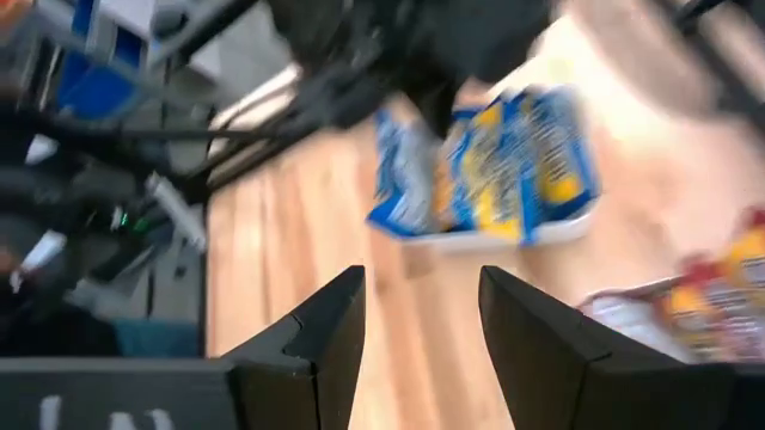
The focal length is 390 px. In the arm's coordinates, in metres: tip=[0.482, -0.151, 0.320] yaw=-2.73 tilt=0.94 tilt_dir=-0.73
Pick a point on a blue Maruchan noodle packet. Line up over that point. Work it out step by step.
Blue Maruchan noodle packet: pixel (564, 165)
Spot straight below the gripper: (565, 370)
Gap right in the image ≈ 0.041 m
Gap up in the image ≈ 0.146 m
Image right, in the arm's axes = (cos(yaw), sin(yaw)) = (cos(-2.73), sin(-2.73)) = (-0.916, -0.400)
Image up, in the arm's axes = (-sin(yaw), cos(yaw)) = (0.400, -0.916)
Move = gap right · image right + gap up · image up = 0.041 · (-0.916, -0.400) + 0.146 · (0.400, -0.916) = (0.021, -0.150) m
Goal = tip + move = (0.482, -0.151) + (0.021, -0.150) = (0.503, -0.301) m
Distance to move = √(0.021² + (-0.150)²) = 0.151 m
Already lined up (within 0.02 m)? 0.151 ≥ 0.02, so no
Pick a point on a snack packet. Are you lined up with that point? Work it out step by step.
Snack packet: pixel (495, 207)
Spot straight below the gripper: (565, 370)
Gap right in the image ≈ -0.019 m
Gap up in the image ≈ 0.123 m
Image right, in the arm's axes = (cos(yaw), sin(yaw)) = (cos(-2.73), sin(-2.73)) = (-0.916, -0.400)
Image up, in the arm's axes = (-sin(yaw), cos(yaw)) = (0.400, -0.916)
Move = gap right · image right + gap up · image up = -0.019 · (-0.916, -0.400) + 0.123 · (0.400, -0.916) = (0.067, -0.105) m
Goal = tip + move = (0.482, -0.151) + (0.067, -0.105) = (0.549, -0.256) m
Distance to move = √(0.067² + (-0.105)²) = 0.125 m
Lined up (within 0.02 m)? 0.125 ≥ 0.02, so no
